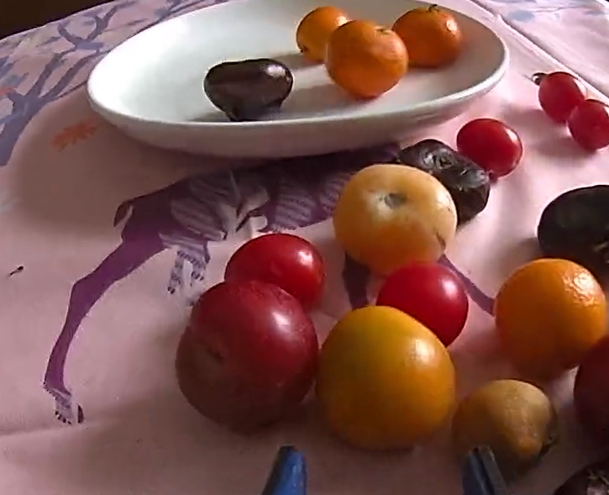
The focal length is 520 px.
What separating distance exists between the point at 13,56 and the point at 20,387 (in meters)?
0.498

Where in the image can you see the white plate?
(122, 97)

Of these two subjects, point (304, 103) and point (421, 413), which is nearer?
point (421, 413)

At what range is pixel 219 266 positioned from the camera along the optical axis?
20.0 centimetres

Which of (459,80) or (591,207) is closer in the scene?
(591,207)

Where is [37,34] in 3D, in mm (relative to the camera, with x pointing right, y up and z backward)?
(-341, 278, -552)

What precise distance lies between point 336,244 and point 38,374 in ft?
0.415

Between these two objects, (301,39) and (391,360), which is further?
(301,39)

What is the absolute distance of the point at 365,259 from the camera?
0.180 metres

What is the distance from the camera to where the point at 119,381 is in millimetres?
165

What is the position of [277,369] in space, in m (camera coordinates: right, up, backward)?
(-0.007, -0.031, -0.129)

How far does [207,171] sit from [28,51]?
41.7 cm

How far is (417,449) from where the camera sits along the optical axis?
0.443ft

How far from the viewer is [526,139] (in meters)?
0.266

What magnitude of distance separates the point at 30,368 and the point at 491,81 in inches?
9.60

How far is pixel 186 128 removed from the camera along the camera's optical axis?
8.58 inches

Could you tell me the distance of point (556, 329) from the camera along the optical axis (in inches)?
5.35

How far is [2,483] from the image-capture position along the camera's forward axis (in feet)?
0.445
